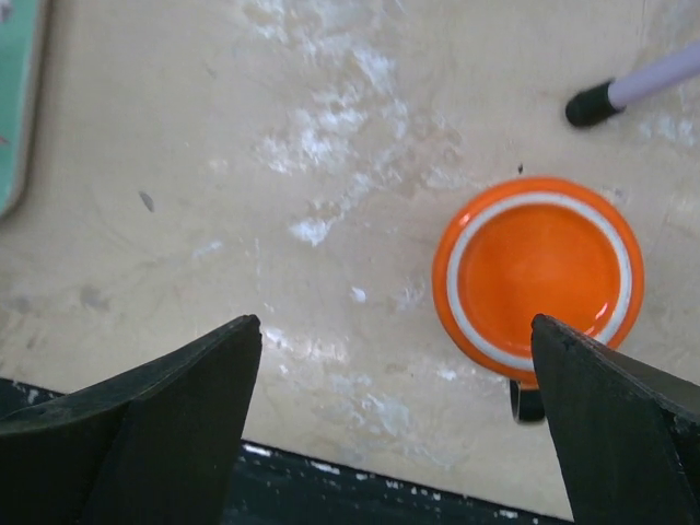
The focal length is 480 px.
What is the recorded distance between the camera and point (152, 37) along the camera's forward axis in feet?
1.009

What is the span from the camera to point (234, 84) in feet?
0.971

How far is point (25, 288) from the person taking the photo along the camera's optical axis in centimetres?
34.8

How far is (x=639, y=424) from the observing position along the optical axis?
0.078m

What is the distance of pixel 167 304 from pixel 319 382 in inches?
4.40

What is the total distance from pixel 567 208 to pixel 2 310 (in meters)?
0.375

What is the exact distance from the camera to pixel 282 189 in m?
0.293

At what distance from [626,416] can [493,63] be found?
22.2cm

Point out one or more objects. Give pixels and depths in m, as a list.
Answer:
- sandy table (200, 164): 0.306 m

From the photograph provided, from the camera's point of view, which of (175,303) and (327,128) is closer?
(327,128)

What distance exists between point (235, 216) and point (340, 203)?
68mm

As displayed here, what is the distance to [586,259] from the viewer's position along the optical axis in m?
0.175

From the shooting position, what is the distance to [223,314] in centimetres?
30.9

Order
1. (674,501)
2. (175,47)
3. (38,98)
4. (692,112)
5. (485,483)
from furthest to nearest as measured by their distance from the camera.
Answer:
(38,98)
(175,47)
(485,483)
(692,112)
(674,501)

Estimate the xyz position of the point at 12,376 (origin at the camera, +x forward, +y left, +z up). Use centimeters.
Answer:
(35.6, 23.7, -8.1)

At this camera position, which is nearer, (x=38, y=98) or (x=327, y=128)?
(x=327, y=128)

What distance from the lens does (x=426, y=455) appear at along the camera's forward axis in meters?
0.282

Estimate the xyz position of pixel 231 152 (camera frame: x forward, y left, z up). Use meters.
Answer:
(0.300, 0.072, 0.067)
